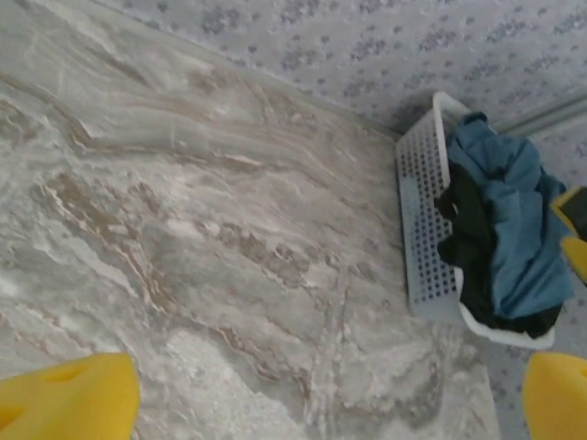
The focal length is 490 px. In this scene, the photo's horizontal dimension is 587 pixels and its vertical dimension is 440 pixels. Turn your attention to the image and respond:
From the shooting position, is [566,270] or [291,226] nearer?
[291,226]

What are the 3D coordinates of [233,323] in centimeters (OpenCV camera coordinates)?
(-5.5, 9.6, 46.1)

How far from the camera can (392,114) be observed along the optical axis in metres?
0.747

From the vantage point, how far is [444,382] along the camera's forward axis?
66.1 cm

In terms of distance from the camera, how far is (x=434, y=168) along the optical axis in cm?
63.7

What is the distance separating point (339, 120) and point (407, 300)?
10.50 inches

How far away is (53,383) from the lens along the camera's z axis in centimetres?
8.0

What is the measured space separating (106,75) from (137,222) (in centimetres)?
14.0

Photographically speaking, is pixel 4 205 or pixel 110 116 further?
pixel 110 116

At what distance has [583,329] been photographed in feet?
2.311

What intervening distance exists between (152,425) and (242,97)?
349 millimetres

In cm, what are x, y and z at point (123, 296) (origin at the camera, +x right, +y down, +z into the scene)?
(-13.5, 6.1, 39.9)

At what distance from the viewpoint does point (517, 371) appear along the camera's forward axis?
0.745 meters

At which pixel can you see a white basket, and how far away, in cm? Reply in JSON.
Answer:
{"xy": [422, 211], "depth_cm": 65.4}

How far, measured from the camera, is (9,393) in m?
0.077

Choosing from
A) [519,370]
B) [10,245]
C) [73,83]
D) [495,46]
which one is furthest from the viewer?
[519,370]

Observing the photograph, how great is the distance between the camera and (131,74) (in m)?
0.463

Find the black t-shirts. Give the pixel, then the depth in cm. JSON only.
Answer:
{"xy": [469, 260], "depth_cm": 55.9}

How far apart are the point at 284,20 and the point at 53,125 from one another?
0.870 ft
